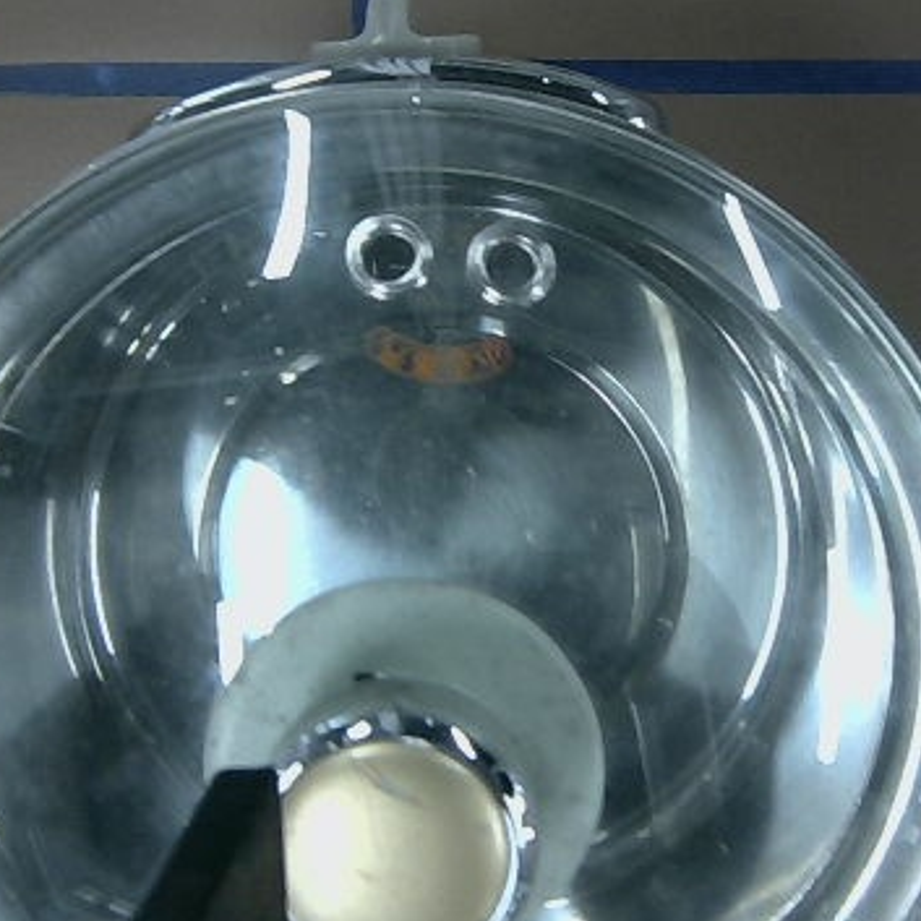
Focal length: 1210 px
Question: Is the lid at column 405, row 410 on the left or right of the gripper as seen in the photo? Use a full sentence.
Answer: To reach the lid at column 405, row 410, the hand has to go left.

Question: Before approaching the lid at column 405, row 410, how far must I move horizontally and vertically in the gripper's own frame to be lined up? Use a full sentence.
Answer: Aligning the claw with the lid at column 405, row 410 in the end effector's frame takes 0.053 metres left and 0.026 metres up.

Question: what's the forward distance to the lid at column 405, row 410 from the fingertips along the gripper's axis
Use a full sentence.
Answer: The lid at column 405, row 410 lies ahead of the gripper tips, along the gripper axis, by 0.169 metres.

